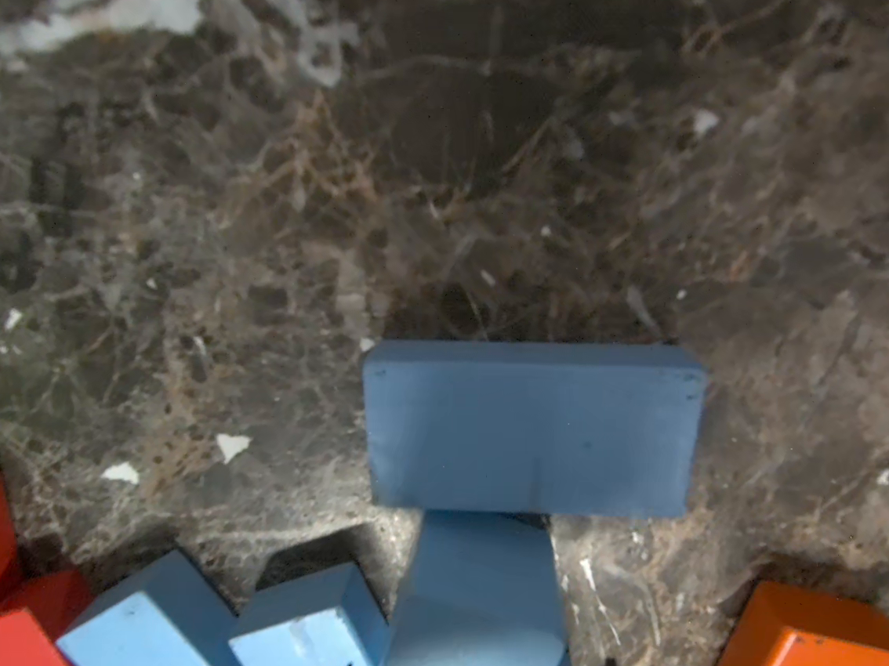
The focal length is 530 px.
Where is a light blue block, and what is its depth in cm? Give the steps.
Pixel: (475, 624)
Edge pixels: (395, 607), (564, 653)
Apparent size = √((564 − 395)² + (653 − 607)²) = 175 px
Actual size ≈ 3.1 cm
Distance from the camera = focal length × actual size / apparent size = 530 × 3.1 / 175 = 9.4 cm
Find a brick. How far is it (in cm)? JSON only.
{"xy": [815, 664], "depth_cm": 11.0}
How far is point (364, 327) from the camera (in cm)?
10.7
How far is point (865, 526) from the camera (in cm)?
11.5
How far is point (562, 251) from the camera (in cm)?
10.0
